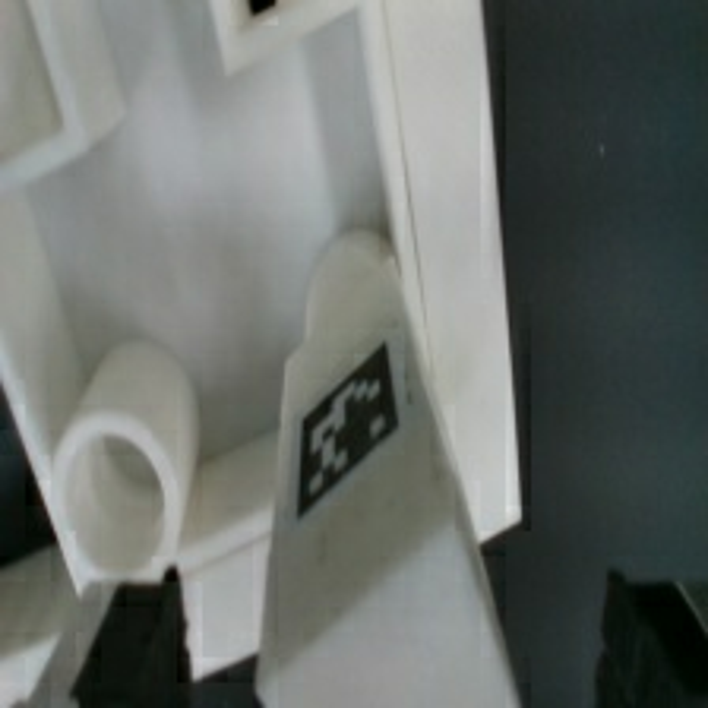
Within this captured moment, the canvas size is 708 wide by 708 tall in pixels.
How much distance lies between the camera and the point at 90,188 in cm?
13.8

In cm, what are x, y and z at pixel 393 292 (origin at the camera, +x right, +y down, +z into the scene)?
(0.8, -0.7, 11.1)

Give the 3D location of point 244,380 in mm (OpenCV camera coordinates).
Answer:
(-36, 6, 155)

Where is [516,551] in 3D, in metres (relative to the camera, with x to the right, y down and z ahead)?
(0.057, 0.042, 0.182)

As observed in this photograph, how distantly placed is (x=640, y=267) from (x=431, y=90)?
0.089 m

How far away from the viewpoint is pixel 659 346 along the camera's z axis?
167 millimetres

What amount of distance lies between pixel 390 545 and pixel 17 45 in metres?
0.124

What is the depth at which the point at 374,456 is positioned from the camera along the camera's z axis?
0.083 meters

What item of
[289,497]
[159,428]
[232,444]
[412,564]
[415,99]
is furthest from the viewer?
[232,444]

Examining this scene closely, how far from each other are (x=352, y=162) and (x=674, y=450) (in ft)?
0.424

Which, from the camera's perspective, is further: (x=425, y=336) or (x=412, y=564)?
(x=425, y=336)

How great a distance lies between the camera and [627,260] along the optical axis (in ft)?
0.522

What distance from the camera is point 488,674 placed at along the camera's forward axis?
0.071 metres

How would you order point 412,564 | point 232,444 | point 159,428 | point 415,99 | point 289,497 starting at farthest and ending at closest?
1. point 232,444
2. point 159,428
3. point 415,99
4. point 289,497
5. point 412,564

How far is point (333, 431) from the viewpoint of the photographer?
95mm

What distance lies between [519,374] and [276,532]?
103 mm

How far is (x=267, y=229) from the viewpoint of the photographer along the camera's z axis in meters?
0.145

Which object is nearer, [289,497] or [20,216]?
[289,497]

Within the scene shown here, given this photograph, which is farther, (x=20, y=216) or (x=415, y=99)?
(x=20, y=216)

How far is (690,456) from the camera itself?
17.9 centimetres

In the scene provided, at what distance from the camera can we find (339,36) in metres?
0.135

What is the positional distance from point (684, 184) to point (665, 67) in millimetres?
23

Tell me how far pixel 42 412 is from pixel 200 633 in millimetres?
53
